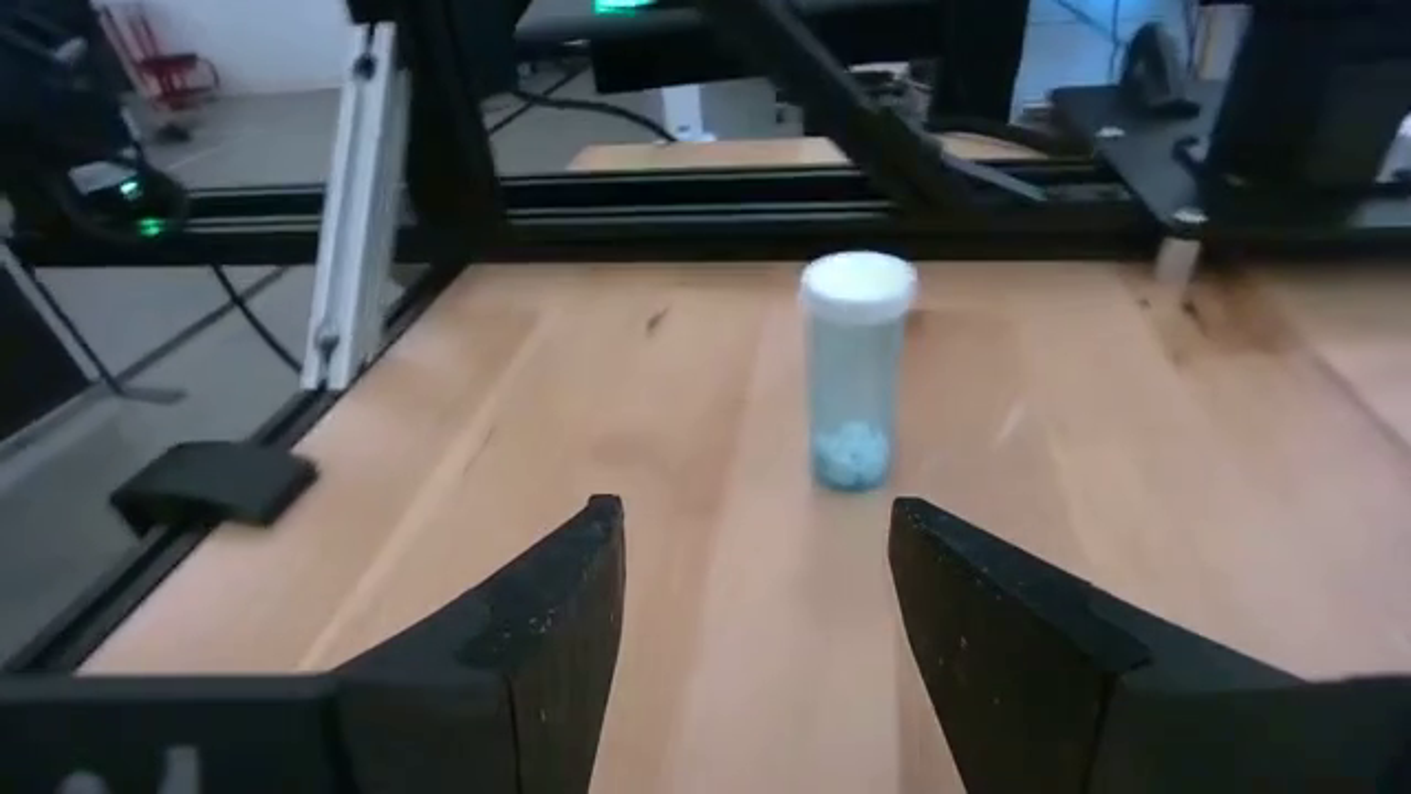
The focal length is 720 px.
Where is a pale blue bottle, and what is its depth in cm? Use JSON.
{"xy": [860, 283], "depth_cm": 16.8}
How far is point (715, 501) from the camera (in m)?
0.198
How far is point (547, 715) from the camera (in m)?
0.068
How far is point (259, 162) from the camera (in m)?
2.986
